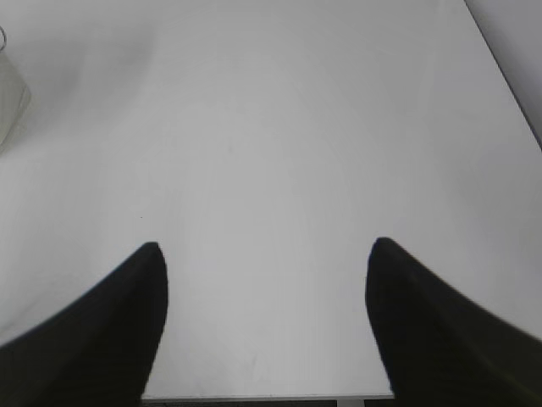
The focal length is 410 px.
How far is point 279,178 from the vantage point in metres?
0.394

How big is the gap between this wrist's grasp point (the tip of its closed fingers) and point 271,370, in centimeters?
20.3

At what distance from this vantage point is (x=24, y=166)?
1.333 feet

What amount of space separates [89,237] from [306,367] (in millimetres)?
209

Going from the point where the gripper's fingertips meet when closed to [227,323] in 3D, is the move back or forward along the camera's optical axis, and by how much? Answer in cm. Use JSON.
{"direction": "forward", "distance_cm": 19.4}

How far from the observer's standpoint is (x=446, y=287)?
92 millimetres

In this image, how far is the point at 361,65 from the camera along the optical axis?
1.606 feet

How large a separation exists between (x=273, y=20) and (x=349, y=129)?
210 millimetres

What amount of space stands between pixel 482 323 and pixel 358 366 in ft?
0.797

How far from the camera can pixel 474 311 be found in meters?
0.082

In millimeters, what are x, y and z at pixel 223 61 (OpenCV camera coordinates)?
(-58, -151, 496)

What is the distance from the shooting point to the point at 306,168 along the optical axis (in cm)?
40.1

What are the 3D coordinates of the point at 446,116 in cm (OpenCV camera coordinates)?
(18.2, -7.5, 43.8)

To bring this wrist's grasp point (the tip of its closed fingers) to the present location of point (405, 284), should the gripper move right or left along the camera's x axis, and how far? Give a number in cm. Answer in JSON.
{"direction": "right", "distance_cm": 3.1}

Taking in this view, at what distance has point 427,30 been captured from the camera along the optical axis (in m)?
0.528

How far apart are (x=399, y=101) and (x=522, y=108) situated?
158 mm

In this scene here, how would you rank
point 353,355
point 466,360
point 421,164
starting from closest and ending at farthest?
1. point 466,360
2. point 353,355
3. point 421,164

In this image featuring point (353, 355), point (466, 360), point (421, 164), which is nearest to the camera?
point (466, 360)

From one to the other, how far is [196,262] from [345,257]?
12.5 cm

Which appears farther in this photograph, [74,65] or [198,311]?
[74,65]

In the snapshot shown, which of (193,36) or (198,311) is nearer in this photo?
(198,311)

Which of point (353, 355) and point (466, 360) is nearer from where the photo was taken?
point (466, 360)

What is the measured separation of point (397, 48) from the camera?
0.507 metres

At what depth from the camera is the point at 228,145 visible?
1.375 feet

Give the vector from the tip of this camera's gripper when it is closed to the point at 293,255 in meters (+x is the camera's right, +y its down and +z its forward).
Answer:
(0.018, 0.031, 0.226)

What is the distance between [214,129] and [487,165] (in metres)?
0.270

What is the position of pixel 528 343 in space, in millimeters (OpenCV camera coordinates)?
(43, 26, 70)
